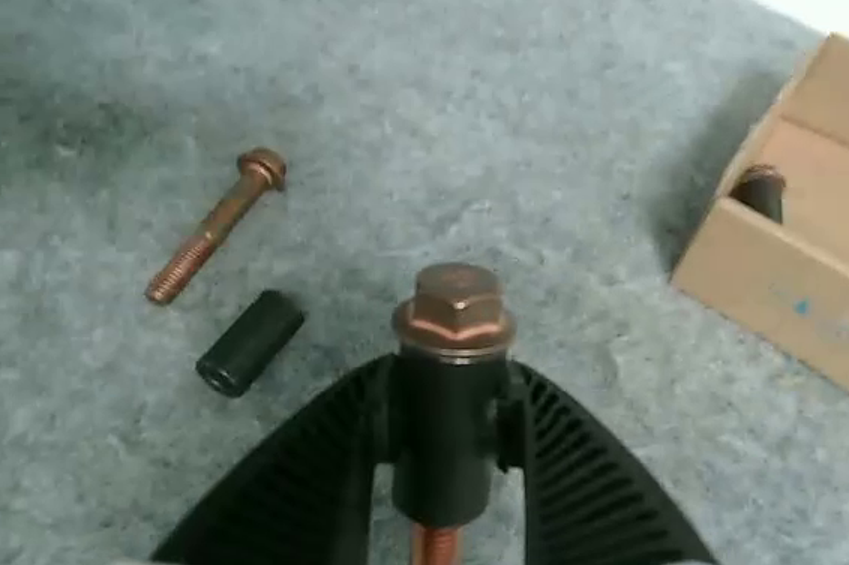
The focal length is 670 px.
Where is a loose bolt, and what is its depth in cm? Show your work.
Pixel: (213, 230)
Edge pixels: (146, 289), (278, 155)
Size in pixels = sqrt((278 - 146)**2 + (289 - 155)**2) = 188 px
Real size ~ 7.2 cm
Depth = focal length * real size / size in pixels = 670 * 7.2 / 188 = 25.7 cm
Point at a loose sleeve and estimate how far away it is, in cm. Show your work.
Pixel: (249, 340)
Edge pixels: (231, 324), (271, 360)
Size in pixels = sqrt((271 - 231)**2 + (360 - 324)**2) = 54 px
Real size ~ 1.8 cm
Depth = focal length * real size / size in pixels = 670 * 1.8 / 54 = 22.3 cm
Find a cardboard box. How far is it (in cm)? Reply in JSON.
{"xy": [806, 292], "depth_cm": 23.8}
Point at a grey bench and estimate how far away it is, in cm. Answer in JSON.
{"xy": [515, 68], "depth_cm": 35.5}
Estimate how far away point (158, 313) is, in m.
0.23
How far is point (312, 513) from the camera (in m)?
0.09
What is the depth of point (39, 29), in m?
0.32
